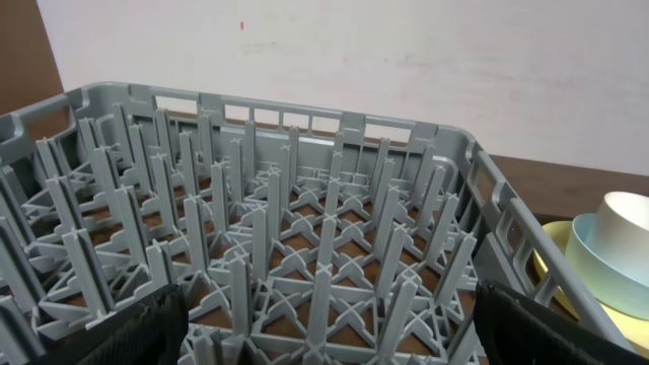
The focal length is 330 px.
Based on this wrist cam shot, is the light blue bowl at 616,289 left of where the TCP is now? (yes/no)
No.
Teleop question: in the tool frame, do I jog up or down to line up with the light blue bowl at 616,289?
Down.
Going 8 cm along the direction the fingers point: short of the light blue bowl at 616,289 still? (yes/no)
Yes.
